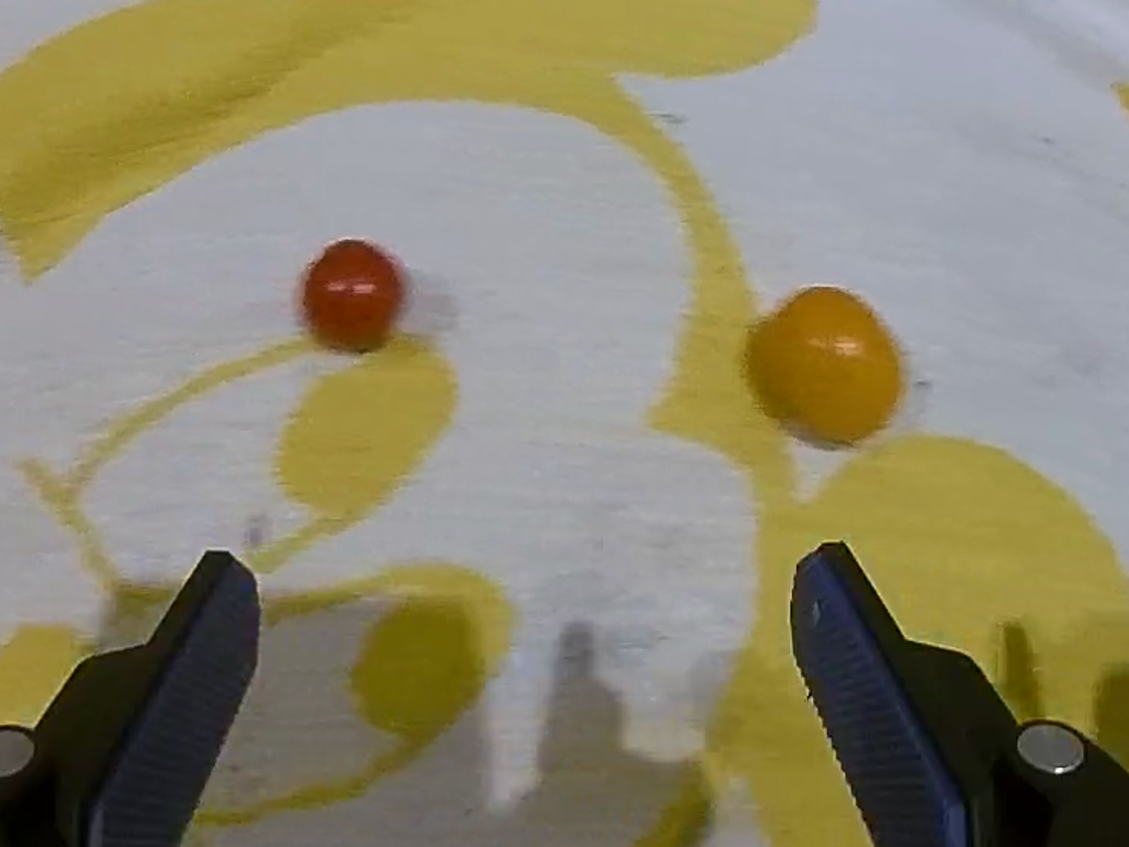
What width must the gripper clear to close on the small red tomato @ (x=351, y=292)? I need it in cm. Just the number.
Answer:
2.7
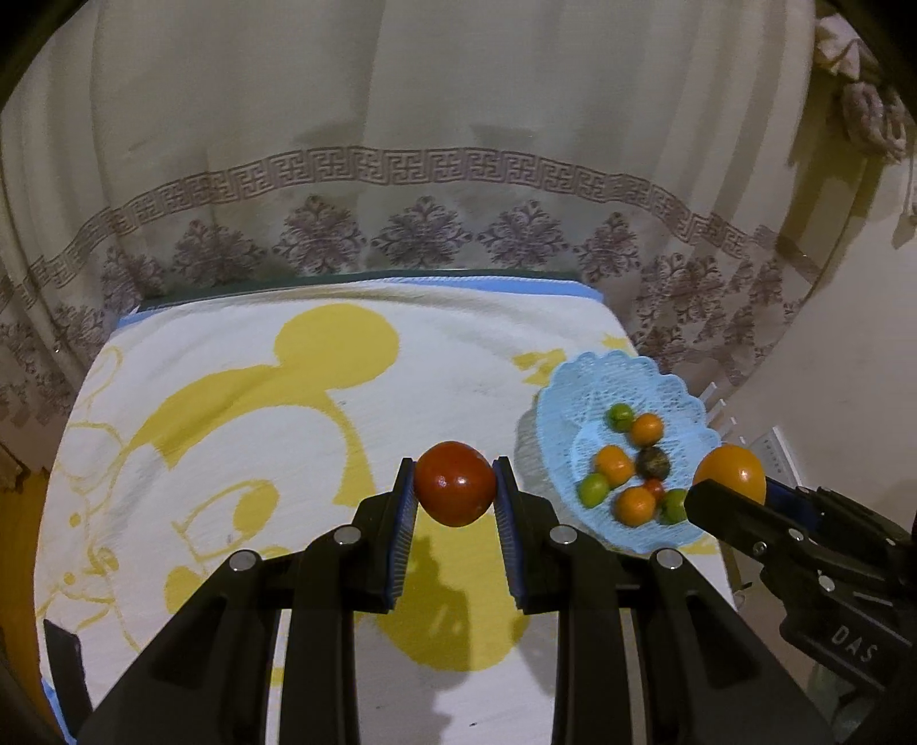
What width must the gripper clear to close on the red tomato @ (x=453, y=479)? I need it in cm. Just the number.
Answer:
2.7
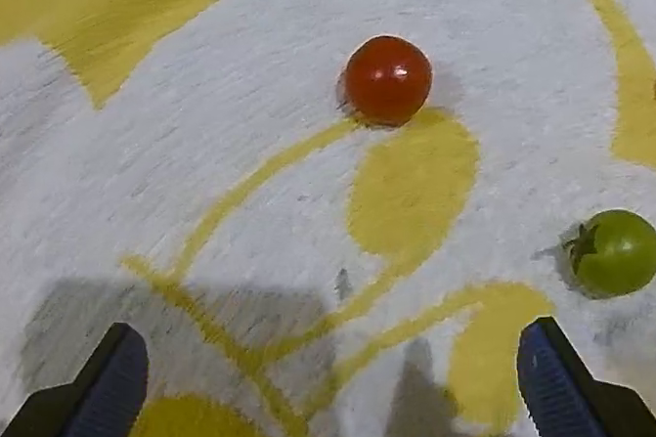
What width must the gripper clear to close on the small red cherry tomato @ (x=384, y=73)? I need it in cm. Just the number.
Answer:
2.8
